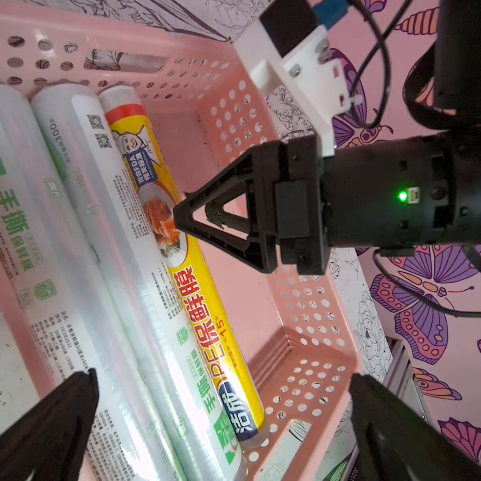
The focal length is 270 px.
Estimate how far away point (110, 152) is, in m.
0.196
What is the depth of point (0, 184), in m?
0.152
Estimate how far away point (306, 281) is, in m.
0.300
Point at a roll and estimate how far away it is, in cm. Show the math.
Position in the image: (67, 106)
Edges: (112, 295), (168, 272)
Size in the image = √((168 - 112)² + (295 - 272)²) = 61 px
Real size ≈ 4.2 cm
Depth = focal length × real size / size in the image = 270 × 4.2 / 61 = 18.6 cm
